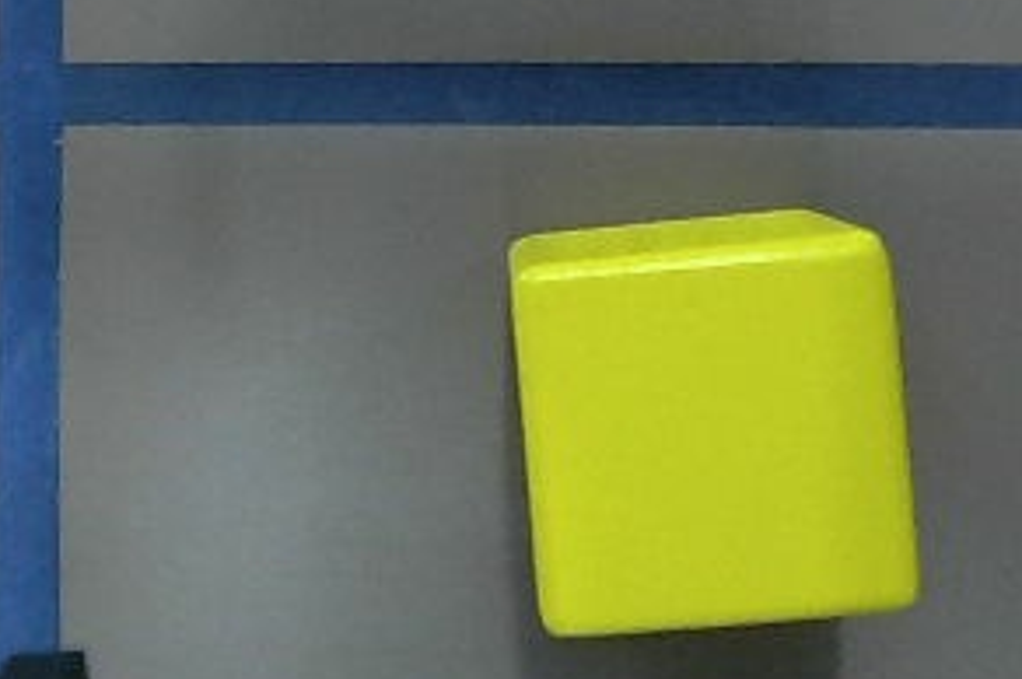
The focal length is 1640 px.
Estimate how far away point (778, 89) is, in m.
0.26
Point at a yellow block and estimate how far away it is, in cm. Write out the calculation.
Pixel: (708, 362)
Edges: (527, 438), (900, 405)
Size in the image = √((900 - 527)² + (438 - 405)²) = 374 px
Actual size ≈ 4.9 cm
Distance = focal length × actual size / size in the image = 1640 × 4.9 / 374 = 21.5 cm
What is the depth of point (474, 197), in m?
0.26
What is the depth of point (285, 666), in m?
0.27
